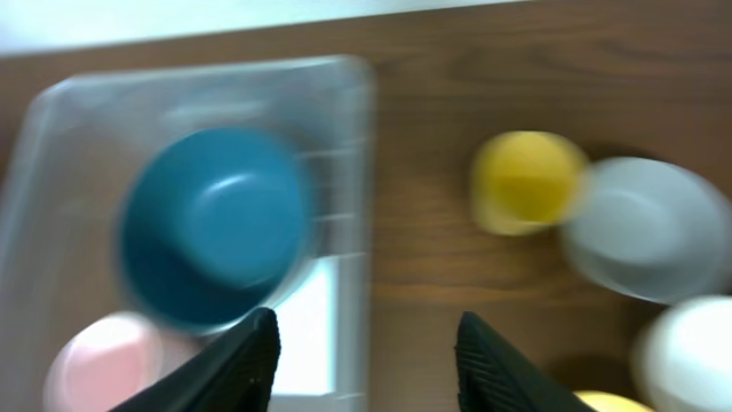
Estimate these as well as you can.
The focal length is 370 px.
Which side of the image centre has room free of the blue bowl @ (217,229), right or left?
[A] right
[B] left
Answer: A
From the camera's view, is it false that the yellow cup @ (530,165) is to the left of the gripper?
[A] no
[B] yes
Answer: B
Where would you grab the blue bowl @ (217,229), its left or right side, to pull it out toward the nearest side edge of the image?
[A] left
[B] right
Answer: A
